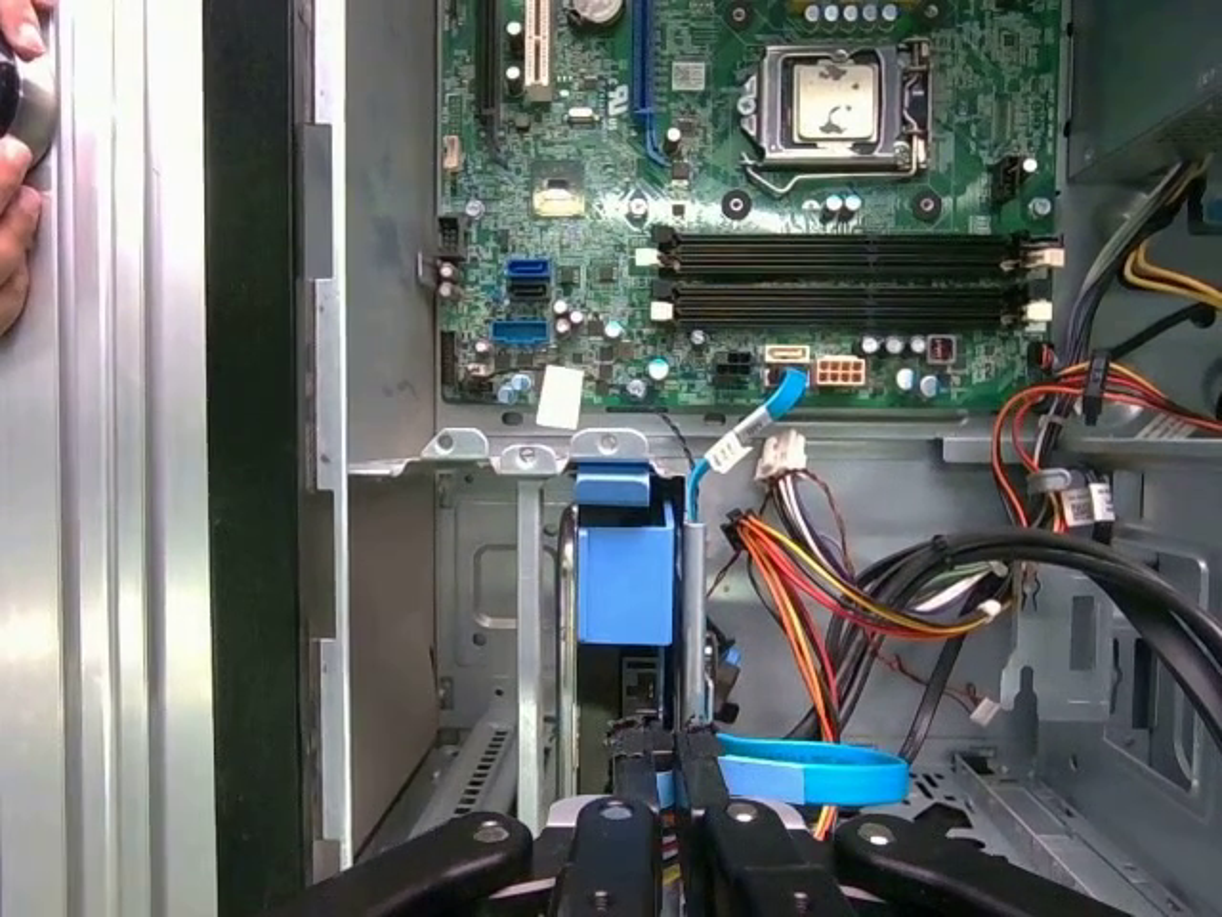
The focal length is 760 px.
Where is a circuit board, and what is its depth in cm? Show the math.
Position in the image: (596, 138)
Endpoints: (440, 205), (1054, 205)
Apparent span = 1054 - 440 = 614 px
True span ≈ 24.8 cm
Distance from the camera = focal length · true span / apparent span = 760 · 24.8 / 614 = 30.7 cm
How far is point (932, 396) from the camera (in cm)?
29.9
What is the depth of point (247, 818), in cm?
16.0
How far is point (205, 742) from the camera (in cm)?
34.6
